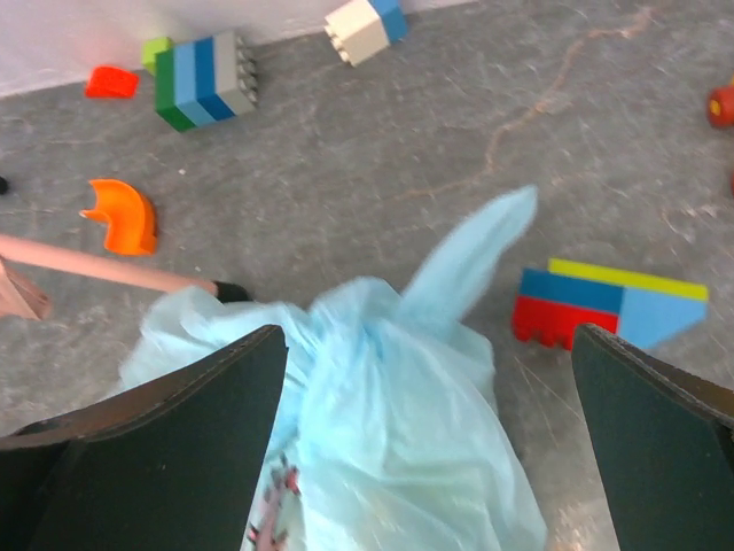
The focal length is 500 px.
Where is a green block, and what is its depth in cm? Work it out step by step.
Position in the image: (165, 108)
Edge pixels: (156, 54), (179, 131)
Size in the image = √((179 - 156)² + (131 - 54)²) = 80 px
Actual size ≈ 7.0 cm
Depth = focal length · actual size / size in the image = 500 · 7.0 / 80 = 43.8 cm
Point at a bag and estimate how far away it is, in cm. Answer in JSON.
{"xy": [392, 475], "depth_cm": 21.1}
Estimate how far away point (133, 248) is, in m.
0.40
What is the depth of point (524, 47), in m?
0.41
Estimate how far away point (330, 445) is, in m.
0.20
